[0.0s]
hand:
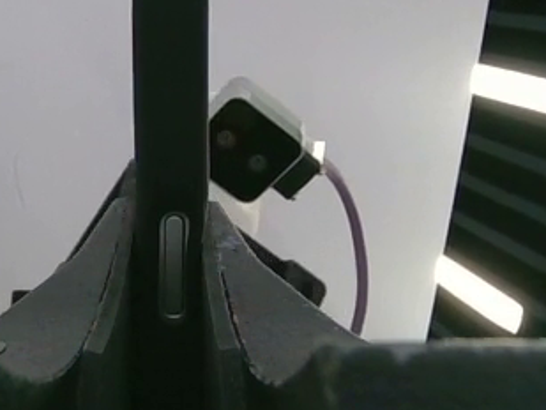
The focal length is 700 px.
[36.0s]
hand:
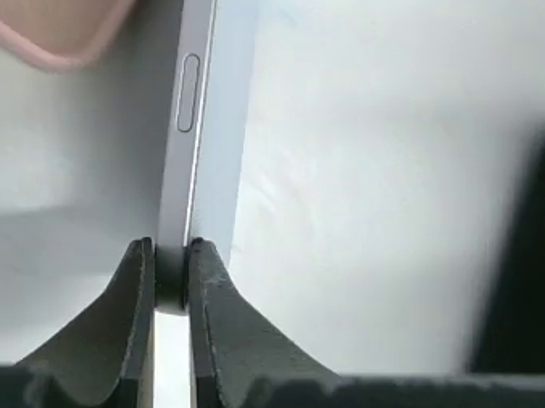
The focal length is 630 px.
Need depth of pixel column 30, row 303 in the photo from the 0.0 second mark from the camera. 3.4 inches
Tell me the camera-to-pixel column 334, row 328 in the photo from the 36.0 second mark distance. 8.9 inches
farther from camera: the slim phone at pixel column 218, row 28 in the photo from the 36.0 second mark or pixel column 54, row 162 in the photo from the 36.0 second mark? pixel column 54, row 162 in the photo from the 36.0 second mark
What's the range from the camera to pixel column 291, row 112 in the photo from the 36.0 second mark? 8.3 inches
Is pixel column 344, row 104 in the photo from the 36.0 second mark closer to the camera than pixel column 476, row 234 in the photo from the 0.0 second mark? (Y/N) Y
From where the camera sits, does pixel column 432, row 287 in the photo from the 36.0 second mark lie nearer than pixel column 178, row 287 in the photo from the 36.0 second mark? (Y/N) N
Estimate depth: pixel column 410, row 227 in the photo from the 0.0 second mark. 40.1 inches
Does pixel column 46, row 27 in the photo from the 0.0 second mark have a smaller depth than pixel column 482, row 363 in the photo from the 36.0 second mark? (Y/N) N
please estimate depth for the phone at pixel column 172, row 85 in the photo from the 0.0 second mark 4.1 inches
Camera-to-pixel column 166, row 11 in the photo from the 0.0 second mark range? 4.1 inches
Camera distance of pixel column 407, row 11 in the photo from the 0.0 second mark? 35.7 inches
